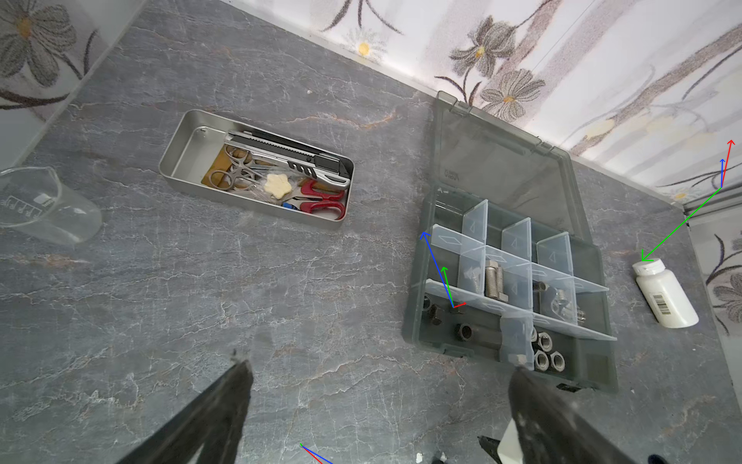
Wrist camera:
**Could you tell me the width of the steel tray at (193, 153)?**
roughly 92 millimeters

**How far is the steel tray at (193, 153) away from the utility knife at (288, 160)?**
I'd say 107 millimeters.

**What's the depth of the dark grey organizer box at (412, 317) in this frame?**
Close to 290 millimeters.

